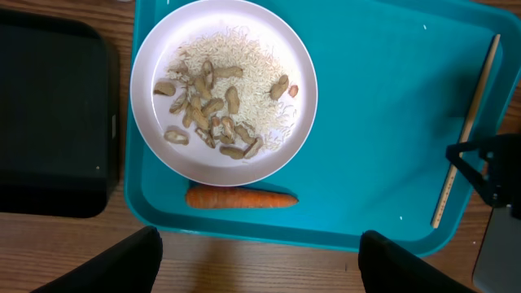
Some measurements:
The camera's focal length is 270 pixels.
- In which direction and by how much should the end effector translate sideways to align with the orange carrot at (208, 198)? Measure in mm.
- Left by 56 mm
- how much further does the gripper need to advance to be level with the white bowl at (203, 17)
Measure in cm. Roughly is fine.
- Approx. 21 cm
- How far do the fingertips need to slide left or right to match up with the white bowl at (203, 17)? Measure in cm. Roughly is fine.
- Left by 5 cm
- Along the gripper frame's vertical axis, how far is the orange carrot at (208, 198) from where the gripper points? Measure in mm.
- Down by 104 mm
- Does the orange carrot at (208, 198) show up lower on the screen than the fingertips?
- No
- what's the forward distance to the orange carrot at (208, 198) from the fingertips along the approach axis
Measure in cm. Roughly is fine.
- Approx. 16 cm
